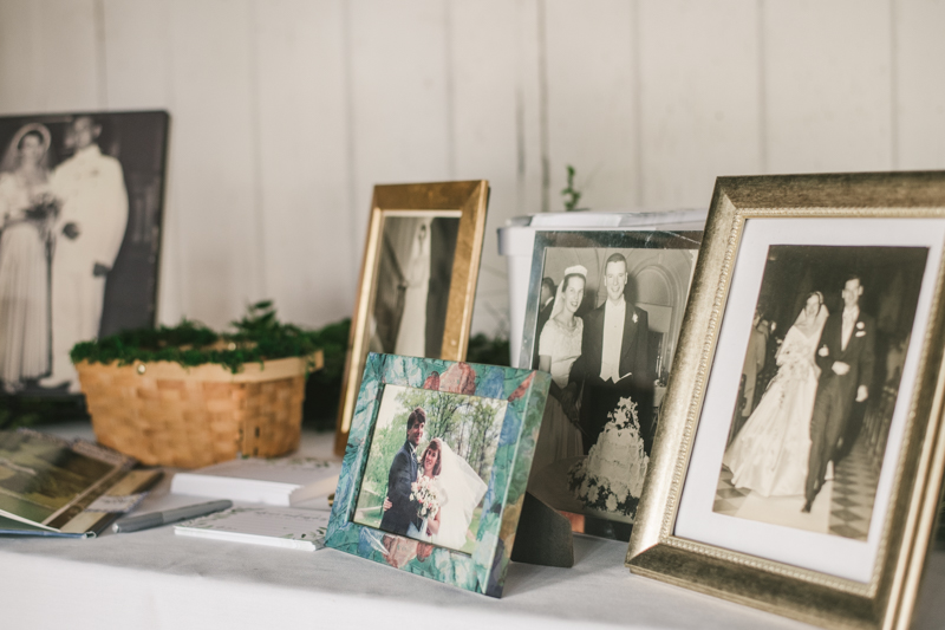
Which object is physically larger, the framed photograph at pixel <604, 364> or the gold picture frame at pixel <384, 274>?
The gold picture frame
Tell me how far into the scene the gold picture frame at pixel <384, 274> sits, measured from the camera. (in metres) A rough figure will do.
0.85 meters
